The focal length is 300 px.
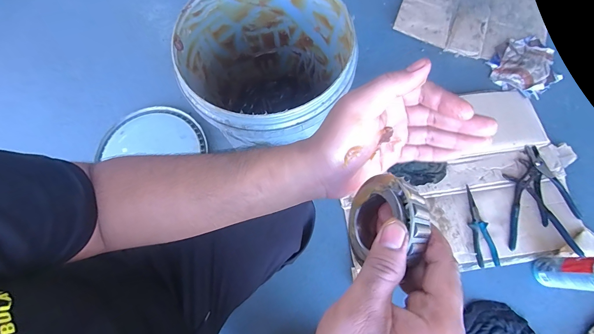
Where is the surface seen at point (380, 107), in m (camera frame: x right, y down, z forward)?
(0.062, -0.044, 0.223)

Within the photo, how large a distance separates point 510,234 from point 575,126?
1.416ft

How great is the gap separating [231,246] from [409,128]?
323 mm

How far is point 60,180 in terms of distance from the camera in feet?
0.823

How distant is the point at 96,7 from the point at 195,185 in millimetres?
1145

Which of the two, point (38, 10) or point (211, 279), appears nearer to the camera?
point (211, 279)

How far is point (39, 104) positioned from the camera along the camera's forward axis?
0.926 meters

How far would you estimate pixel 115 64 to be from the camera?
37.96 inches

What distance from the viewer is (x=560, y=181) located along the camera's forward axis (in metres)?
0.799

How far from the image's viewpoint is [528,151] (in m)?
0.826

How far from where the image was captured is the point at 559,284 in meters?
0.690

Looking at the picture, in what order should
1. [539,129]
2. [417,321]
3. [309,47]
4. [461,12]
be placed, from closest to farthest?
[417,321]
[309,47]
[539,129]
[461,12]

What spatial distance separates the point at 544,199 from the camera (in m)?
0.780

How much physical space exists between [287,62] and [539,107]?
0.754 m

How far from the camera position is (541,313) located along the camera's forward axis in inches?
27.87

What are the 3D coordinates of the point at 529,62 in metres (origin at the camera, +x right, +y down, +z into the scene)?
(0.702, -0.316, 0.907)

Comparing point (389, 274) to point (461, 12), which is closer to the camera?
point (389, 274)

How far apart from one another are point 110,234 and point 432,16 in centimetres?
108.8

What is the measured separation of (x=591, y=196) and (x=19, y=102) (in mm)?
1705

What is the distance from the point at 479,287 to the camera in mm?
720

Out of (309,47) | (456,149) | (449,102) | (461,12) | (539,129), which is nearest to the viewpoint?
(449,102)

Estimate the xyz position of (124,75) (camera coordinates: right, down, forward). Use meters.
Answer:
(-0.527, -0.280, 0.921)

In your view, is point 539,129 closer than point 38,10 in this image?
Yes
